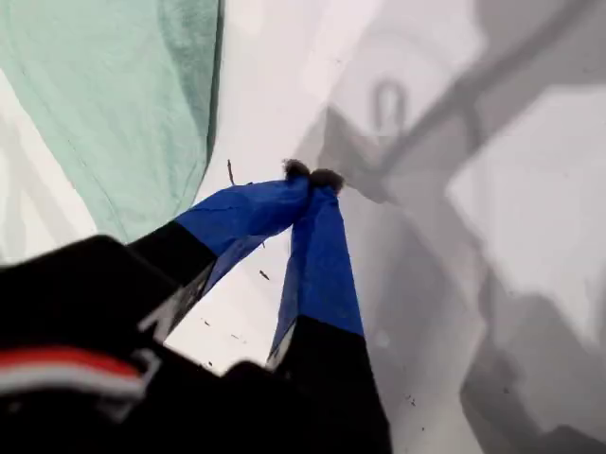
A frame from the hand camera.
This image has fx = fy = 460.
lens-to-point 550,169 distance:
134 millimetres
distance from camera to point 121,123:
236 millimetres
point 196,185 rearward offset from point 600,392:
74 millimetres
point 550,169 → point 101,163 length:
225 millimetres
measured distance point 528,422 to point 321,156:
123 millimetres
